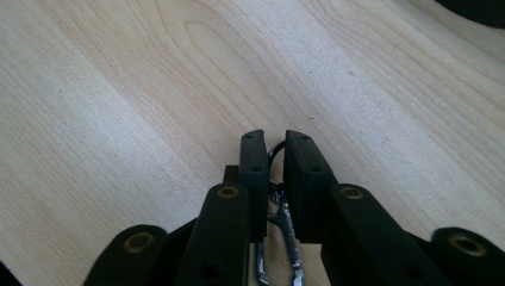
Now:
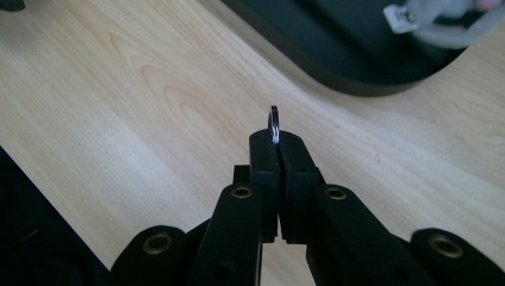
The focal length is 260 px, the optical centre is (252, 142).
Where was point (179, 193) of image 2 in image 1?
[179, 182]
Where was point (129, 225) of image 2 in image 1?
[86, 236]
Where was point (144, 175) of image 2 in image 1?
[116, 147]
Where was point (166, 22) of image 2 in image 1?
out of view
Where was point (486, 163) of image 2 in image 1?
out of view
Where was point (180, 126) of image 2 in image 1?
[184, 63]
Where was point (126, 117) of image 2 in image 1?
[84, 39]
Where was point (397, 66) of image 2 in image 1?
out of view
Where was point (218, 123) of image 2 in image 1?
[254, 60]
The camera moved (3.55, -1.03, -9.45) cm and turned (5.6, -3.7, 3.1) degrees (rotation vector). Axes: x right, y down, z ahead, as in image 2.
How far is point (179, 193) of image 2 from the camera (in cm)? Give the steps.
Match in image 1: (179, 182)
Lens distortion: small
With the camera's turn undone = (179, 182) rotated by (-5.6, 3.7, -3.1) degrees = (198, 211)
Parallax in x = 198 - 179 = 19 px
Pixels from centre = 198 - 252 = -54 px
Depth = (focal length * move right - pixels from centre * move ahead) / parallax = (260 * 3.55 - (-54) * (-9.45)) / 19 = (923 - 510.3) / 19 = 412.7 / 19 = 21.7 cm
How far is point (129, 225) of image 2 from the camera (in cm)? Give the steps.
Match in image 1: (86, 236)
Lens distortion: small
With the camera's turn undone = (86, 236) rotated by (-5.6, 3.7, -3.1) degrees = (108, 270)
Parallax in y = 270 - 225 = 45 px
Pixels from centre = 270 - 142 = 128 px
Depth = (focal length * move down - pixels from centre * move ahead) / parallax = (260 * (-1.03) - 128 * (-9.45)) / 45 = (-267.8 - (-1209.6)) / 45 = 941.8 / 45 = 20.9 cm
